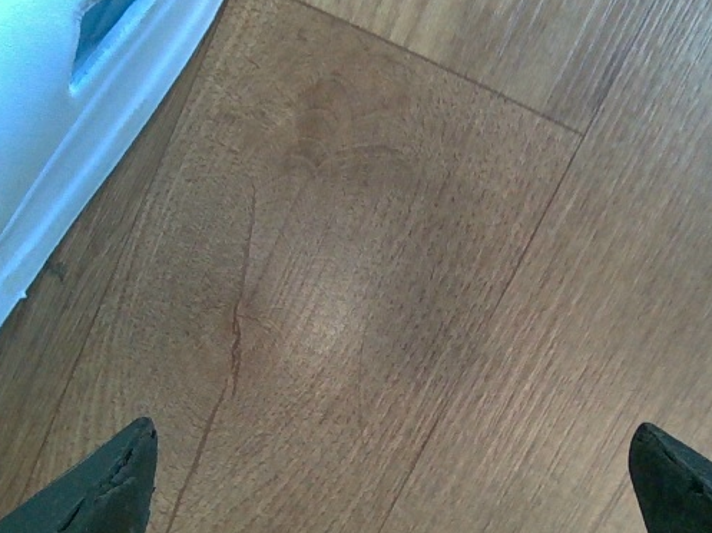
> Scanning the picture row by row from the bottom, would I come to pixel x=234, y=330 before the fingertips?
No
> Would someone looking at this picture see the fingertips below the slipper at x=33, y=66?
Yes
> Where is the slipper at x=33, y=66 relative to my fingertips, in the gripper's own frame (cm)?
7.3 centimeters to the left, 5.5 centimeters up, 5.1 centimeters forward
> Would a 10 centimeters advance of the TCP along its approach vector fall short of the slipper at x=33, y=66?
No
